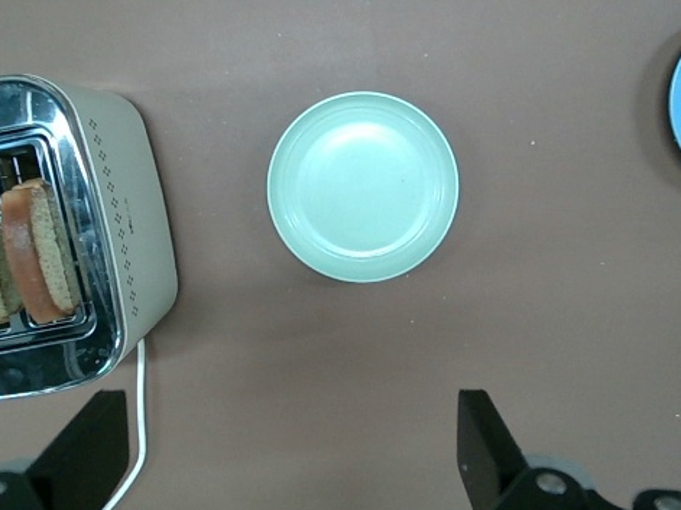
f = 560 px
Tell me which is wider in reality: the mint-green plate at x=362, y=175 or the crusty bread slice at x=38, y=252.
mint-green plate
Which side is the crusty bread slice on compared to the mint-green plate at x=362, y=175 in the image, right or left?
left
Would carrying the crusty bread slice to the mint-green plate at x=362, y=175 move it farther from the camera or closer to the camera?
farther
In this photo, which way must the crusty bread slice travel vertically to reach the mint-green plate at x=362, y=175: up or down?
up
